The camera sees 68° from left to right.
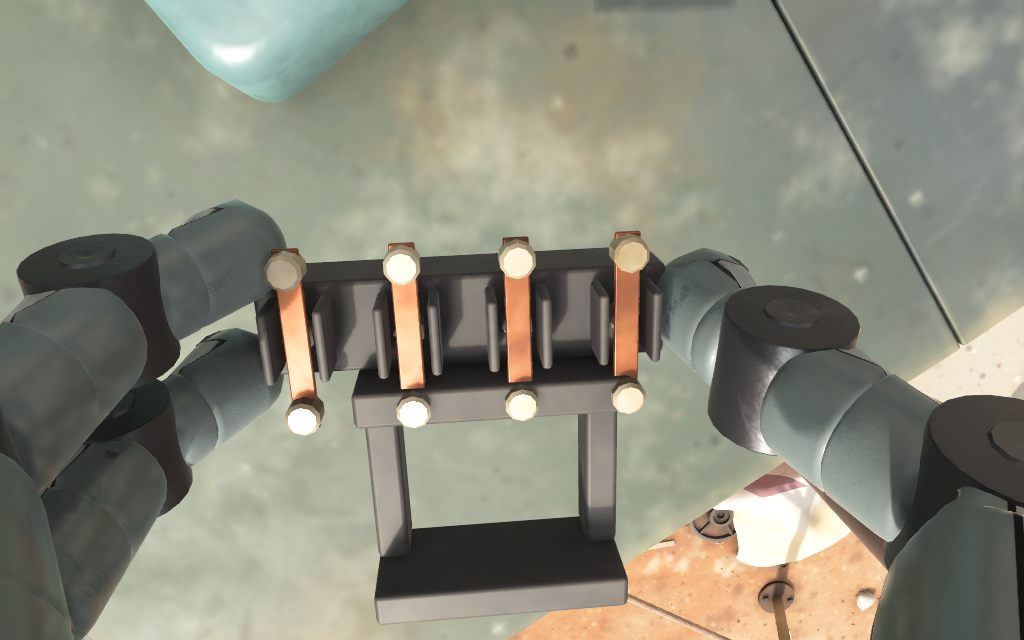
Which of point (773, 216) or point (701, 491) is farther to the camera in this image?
point (701, 491)

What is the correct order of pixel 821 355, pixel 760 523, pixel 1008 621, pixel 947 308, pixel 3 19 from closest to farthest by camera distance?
pixel 1008 621 < pixel 821 355 < pixel 3 19 < pixel 947 308 < pixel 760 523

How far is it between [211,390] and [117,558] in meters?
0.030

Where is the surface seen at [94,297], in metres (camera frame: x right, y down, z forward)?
(-0.050, -0.003, 0.090)

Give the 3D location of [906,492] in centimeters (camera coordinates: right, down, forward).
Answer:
(4.4, 1.9, 8.5)

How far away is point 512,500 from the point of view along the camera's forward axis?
11.51 inches

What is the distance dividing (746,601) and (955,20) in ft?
3.824

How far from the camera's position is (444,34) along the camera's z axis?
9.49 inches

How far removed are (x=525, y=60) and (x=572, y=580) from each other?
171 millimetres

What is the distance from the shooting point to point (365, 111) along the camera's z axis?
0.807 ft

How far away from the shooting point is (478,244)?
0.859 feet

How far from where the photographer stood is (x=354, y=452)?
0.922 feet

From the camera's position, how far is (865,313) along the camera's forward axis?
28.1 centimetres

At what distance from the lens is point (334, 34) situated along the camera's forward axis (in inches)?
8.39

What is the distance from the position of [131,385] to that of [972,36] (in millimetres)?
278

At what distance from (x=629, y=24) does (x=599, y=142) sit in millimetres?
38

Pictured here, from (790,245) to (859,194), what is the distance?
29 millimetres

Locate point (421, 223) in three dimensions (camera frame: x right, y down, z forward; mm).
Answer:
(-31, -33, 258)

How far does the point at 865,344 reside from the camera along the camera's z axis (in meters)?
0.285

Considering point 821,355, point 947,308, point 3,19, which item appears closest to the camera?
point 821,355

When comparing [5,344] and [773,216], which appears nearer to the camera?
[5,344]

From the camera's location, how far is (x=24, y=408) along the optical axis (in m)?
0.076
